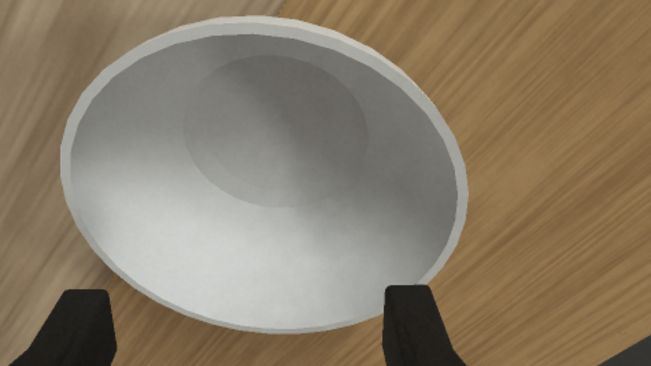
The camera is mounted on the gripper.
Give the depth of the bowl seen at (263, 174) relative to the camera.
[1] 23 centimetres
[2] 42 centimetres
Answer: 1
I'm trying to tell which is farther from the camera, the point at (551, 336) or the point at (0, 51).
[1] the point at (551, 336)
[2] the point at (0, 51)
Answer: 1
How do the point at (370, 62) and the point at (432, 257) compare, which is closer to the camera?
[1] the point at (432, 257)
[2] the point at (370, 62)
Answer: 2
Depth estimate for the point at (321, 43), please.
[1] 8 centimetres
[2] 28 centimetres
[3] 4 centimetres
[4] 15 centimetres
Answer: 4
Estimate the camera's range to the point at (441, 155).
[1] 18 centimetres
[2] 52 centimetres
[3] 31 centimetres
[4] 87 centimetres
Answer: 1
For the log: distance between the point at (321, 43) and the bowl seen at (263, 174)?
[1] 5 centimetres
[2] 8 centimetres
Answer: 2
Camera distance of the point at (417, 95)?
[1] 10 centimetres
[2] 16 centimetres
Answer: 2
